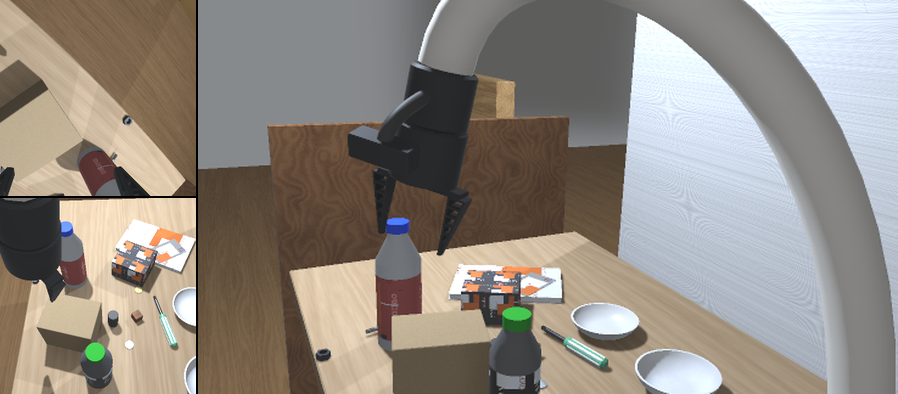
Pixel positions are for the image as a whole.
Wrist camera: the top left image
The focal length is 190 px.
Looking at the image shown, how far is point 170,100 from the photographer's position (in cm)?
131.1

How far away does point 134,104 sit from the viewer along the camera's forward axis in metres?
1.203

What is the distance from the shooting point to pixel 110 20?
1026mm

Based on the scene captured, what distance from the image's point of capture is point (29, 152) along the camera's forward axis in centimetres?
21.8

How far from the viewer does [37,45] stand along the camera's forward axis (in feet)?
0.909

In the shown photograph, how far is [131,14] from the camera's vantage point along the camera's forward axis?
41.97 inches

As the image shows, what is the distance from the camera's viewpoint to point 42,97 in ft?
0.687

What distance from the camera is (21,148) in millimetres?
213

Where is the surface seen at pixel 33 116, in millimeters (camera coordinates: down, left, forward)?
(22, 73, 211)

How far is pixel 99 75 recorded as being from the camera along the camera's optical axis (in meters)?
1.074
